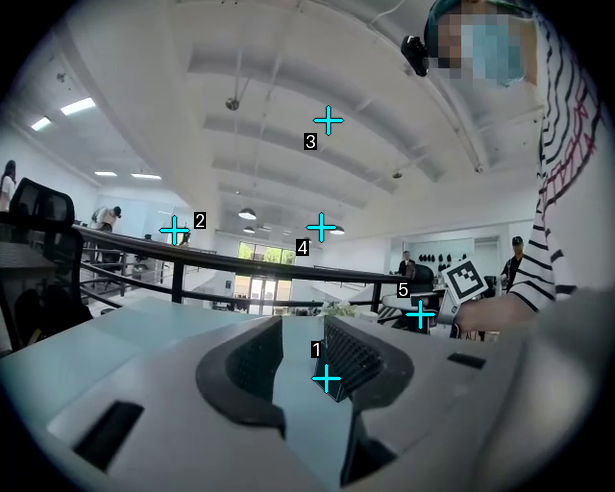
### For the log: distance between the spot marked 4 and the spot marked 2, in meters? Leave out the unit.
6.37

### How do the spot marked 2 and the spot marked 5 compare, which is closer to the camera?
spot marked 5

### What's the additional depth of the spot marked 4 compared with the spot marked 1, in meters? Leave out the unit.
7.20

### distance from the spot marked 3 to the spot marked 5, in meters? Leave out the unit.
3.60

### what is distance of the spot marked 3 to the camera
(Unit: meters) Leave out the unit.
2.49

